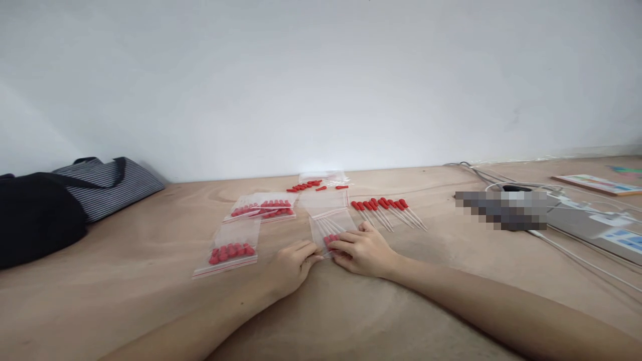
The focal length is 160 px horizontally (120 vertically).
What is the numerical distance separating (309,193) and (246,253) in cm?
26.3

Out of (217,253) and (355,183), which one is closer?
(217,253)

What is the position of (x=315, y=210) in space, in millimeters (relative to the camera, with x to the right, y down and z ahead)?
(-33, 104, 415)

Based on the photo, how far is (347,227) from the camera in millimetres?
350

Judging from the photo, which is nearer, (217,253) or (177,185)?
(217,253)

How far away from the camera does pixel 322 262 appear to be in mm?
277

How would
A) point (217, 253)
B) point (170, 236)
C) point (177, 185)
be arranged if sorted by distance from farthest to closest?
point (177, 185)
point (170, 236)
point (217, 253)

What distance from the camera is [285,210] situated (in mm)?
416

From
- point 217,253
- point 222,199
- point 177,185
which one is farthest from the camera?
point 177,185

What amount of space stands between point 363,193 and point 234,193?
0.42 m

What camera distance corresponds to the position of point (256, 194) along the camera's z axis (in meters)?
0.51

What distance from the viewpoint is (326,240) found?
0.32 metres

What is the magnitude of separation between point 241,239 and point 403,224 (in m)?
0.35

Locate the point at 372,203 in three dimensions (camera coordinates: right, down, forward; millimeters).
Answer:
(120, 85, 432)

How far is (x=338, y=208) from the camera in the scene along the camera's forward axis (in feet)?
1.36

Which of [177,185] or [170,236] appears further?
[177,185]

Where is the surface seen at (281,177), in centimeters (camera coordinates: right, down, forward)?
(-18.0, -1.4, 60.6)

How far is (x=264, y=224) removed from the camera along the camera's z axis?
36.6cm

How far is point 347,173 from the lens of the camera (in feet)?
2.06

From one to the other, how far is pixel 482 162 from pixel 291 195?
34.59 inches

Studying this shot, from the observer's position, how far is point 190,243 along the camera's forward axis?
336 mm

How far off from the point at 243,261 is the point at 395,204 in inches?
14.78

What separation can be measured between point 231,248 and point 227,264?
0.122ft
